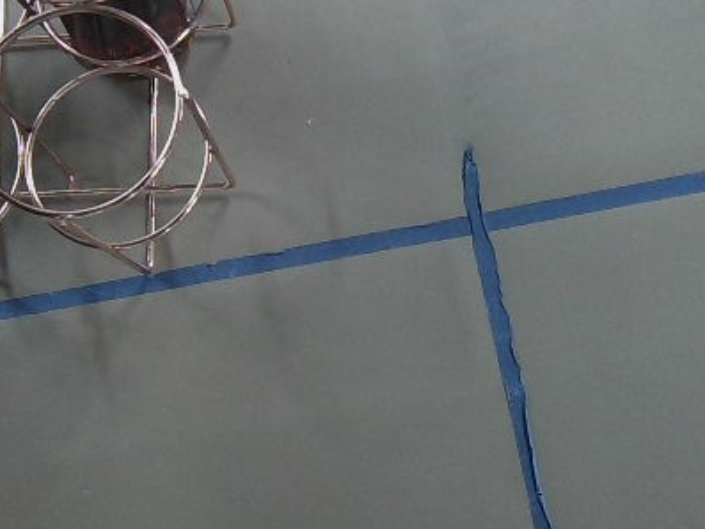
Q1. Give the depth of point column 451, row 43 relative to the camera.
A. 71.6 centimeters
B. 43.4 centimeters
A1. B

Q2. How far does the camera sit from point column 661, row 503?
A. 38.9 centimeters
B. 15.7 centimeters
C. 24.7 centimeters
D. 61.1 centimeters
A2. A

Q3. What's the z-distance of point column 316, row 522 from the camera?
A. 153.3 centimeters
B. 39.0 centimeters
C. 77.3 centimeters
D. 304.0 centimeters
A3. B

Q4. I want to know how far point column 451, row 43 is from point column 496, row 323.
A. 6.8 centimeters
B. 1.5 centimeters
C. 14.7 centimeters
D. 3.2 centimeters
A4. C

